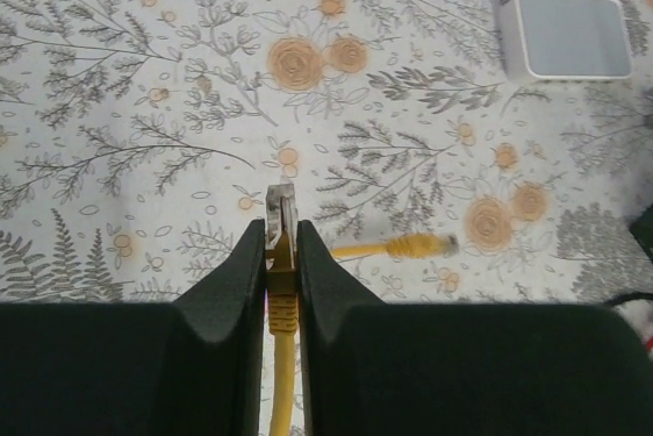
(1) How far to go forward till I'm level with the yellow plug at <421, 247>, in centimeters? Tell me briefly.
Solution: Roughly 9.6 centimetres.
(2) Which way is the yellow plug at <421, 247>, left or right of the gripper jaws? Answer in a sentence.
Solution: That's right.
